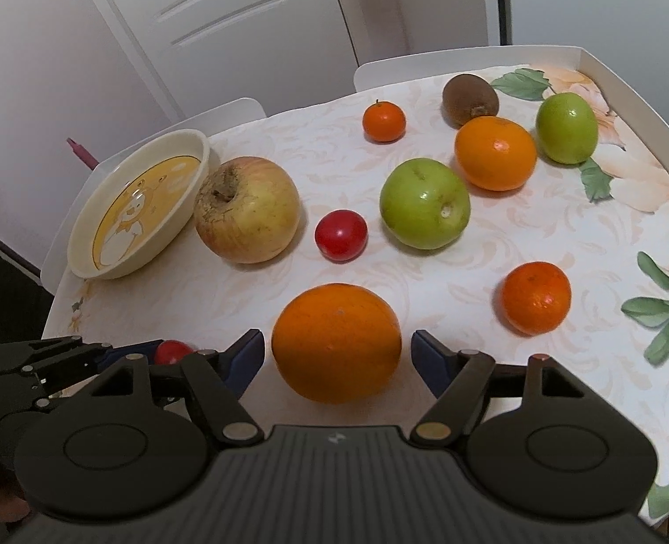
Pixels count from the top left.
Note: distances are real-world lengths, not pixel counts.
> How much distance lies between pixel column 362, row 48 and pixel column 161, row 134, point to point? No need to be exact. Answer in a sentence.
The 3D distance between pixel column 362, row 48 and pixel column 161, row 134 comes to 37in.
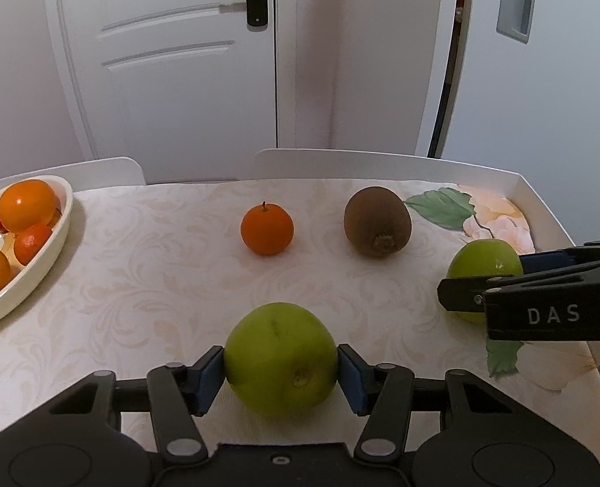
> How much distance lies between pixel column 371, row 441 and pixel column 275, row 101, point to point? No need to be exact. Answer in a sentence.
The 3D distance between pixel column 371, row 441 and pixel column 275, row 101 comes to 45in.
